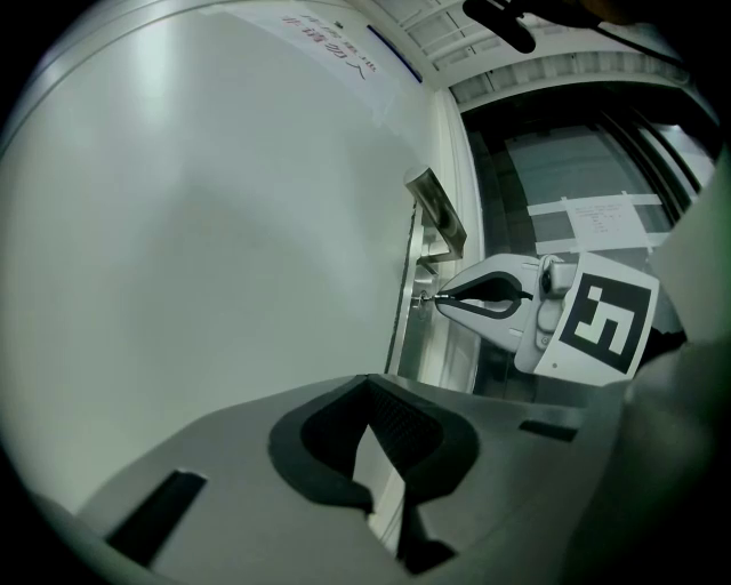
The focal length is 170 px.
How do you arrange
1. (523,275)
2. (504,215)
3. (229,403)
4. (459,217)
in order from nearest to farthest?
(229,403) < (523,275) < (459,217) < (504,215)

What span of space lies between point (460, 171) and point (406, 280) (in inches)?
13.84

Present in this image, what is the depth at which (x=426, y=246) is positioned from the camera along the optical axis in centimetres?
21.4

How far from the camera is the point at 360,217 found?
16.2 centimetres

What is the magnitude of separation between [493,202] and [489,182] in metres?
0.124

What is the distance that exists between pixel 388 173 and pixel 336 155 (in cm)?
8.4

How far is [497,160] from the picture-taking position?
0.627m

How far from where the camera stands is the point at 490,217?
506mm

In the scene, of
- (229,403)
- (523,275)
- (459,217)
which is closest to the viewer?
(229,403)

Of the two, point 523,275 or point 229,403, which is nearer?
point 229,403

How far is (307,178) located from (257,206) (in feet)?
0.164

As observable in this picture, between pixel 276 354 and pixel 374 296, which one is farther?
pixel 374 296

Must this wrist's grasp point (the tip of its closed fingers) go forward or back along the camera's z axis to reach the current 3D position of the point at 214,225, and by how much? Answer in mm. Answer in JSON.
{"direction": "back", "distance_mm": 30}

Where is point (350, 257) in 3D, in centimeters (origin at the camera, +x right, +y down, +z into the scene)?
(-1.3, -3.0, 15.2)

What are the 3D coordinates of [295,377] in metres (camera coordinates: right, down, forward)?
(-0.051, 0.064, 0.113)

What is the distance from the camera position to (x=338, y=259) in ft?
0.472

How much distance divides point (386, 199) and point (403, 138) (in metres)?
0.157

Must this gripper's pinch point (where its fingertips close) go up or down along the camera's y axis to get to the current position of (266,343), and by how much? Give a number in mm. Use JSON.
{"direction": "up", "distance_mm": 19}

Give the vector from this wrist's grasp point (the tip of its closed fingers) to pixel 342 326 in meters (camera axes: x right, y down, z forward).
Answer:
(-0.028, -0.023, 0.035)

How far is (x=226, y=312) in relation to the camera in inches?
3.38

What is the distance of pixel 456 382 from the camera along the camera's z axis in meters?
0.234

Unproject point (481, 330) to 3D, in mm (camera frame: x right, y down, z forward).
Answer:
(115, 40, 149)

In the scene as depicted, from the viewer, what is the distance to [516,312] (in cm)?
12.9

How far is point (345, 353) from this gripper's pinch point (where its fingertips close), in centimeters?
4.4

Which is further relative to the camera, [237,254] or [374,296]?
[374,296]

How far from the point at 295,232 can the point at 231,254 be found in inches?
1.84

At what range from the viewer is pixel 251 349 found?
9.5cm
